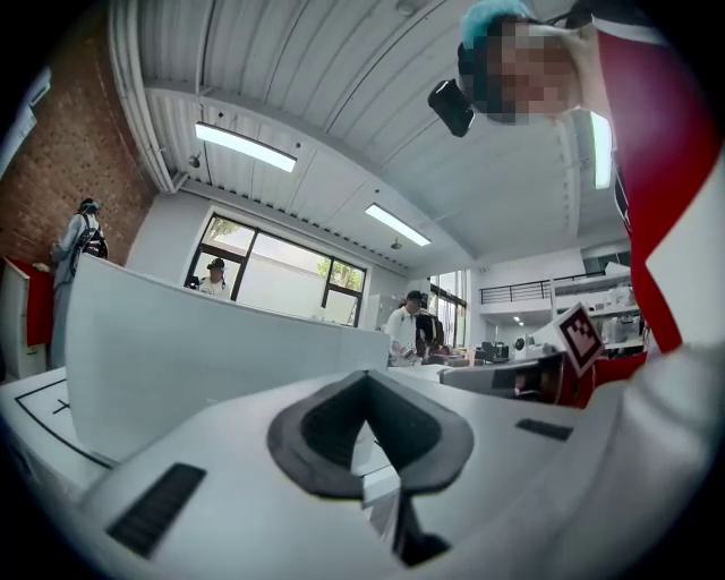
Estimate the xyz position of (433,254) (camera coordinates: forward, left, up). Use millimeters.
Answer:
(3641, -1547, 800)

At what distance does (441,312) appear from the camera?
4.937m

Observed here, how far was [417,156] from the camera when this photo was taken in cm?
154.6

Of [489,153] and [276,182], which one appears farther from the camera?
[276,182]

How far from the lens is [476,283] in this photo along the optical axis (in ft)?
16.566

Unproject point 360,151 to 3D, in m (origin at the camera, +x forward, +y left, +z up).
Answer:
(1.574, 0.038, 1.522)

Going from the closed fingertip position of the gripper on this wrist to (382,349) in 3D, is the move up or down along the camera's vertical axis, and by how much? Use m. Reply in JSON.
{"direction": "down", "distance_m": 0.042}

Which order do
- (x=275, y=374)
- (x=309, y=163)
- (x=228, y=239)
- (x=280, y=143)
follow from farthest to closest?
1. (x=228, y=239)
2. (x=309, y=163)
3. (x=280, y=143)
4. (x=275, y=374)

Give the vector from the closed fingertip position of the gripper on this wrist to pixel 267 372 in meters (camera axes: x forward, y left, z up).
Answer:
(0.056, 0.116, -0.039)

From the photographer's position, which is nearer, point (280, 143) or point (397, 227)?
point (280, 143)

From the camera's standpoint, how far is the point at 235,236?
2605 mm

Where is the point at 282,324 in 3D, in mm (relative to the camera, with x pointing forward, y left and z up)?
(183, 93, -40)

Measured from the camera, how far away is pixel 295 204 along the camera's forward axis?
8.543 feet

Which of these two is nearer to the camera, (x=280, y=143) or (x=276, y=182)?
(x=280, y=143)

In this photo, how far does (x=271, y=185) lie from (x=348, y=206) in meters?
1.247

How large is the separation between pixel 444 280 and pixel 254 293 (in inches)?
198.91

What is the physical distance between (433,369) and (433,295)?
3.913 metres

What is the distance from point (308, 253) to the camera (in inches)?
136.94

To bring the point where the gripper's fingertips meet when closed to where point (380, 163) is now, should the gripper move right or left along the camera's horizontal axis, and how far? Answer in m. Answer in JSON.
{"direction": "right", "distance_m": 0.174}

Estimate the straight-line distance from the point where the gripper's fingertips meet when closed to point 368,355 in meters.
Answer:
0.145

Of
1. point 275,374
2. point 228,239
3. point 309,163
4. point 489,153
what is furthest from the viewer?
point 228,239

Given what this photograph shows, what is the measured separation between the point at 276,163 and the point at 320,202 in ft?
3.636

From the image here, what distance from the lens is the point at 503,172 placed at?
141.7 centimetres

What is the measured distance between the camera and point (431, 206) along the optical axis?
2.243 metres

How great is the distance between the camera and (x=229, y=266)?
2502 mm

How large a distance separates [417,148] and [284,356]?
6.925ft

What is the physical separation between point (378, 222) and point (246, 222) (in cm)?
244.5
